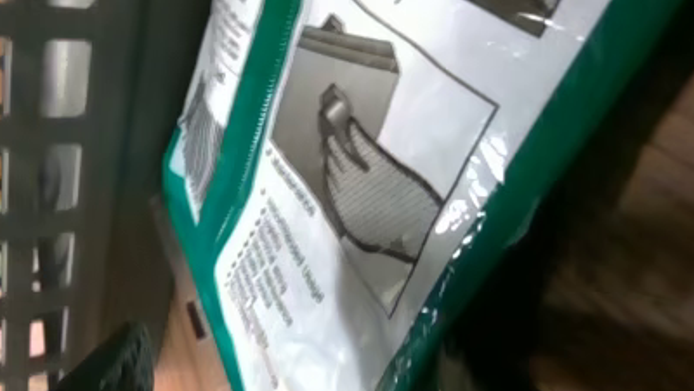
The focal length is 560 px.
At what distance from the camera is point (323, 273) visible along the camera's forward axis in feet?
0.350

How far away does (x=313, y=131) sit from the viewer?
108 millimetres

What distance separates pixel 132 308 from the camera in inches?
9.48

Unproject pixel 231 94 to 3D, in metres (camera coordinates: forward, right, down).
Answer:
(0.140, -0.030, -0.026)

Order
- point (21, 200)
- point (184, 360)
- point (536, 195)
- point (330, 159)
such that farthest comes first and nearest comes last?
point (184, 360), point (21, 200), point (330, 159), point (536, 195)

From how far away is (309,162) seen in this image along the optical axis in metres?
0.110

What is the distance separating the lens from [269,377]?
124mm

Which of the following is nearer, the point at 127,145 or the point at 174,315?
the point at 127,145

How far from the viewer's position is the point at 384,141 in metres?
0.091

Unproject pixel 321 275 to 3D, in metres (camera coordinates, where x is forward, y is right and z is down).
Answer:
(0.107, -0.005, 0.015)

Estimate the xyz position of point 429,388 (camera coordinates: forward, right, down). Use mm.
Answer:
(85, 11, 28)

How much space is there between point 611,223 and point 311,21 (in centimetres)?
6.2

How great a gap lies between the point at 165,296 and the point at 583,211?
21.1cm

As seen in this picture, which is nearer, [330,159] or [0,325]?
[330,159]

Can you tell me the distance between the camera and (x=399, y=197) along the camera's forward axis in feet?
0.289

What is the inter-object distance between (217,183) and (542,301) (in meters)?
0.090

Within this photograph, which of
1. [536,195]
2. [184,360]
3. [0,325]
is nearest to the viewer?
[536,195]

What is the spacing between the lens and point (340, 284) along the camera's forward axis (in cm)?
10.2

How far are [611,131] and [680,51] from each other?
0.012m

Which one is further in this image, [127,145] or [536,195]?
[127,145]

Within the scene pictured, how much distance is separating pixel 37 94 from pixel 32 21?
23mm

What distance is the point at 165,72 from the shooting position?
7.41 inches
